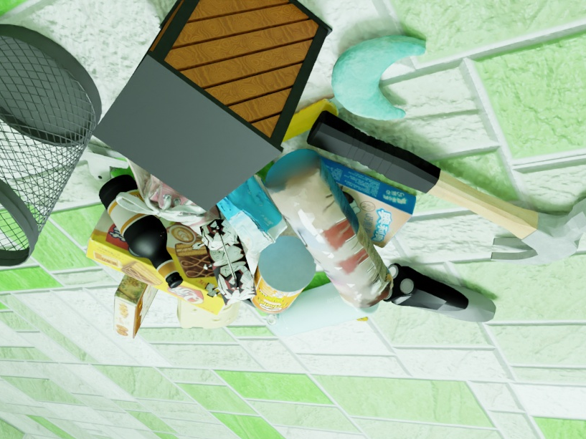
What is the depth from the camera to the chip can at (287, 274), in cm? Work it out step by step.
Edge pixels: (304, 246), (253, 305)
Real span parallel to the image plane ≈ 11.3 cm
Span in the image = sqrt((304 - 253)^2 + (305 - 246)^2) = 78 px
Focal length ≈ 660 px
Depth = focal length * real span / span in the image = 660 * 11.3 / 78 = 95.6 cm
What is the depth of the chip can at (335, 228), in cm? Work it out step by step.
Edge pixels: (281, 157), (377, 303)
Real span parallel to the image plane ≈ 21.5 cm
Span in the image = sqrt((377 - 281)^2 + (303 - 157)^2) = 175 px
Depth = focal length * real span / span in the image = 660 * 21.5 / 175 = 81.1 cm
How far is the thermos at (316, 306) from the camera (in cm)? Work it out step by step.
Edge pixels: (270, 329), (377, 303)
Real span parallel to the image plane ≈ 17.5 cm
Span in the image = sqrt((377 - 270)^2 + (329 - 303)^2) = 110 px
Depth = focal length * real span / span in the image = 660 * 17.5 / 110 = 105.0 cm
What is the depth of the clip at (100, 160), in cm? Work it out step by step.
Edge pixels: (90, 144), (122, 168)
Real span parallel to the image plane ≈ 5.9 cm
Span in the image = sqrt((122 - 90)^2 + (168 - 144)^2) = 40 px
Depth = focal length * real span / span in the image = 660 * 5.9 / 40 = 97.4 cm
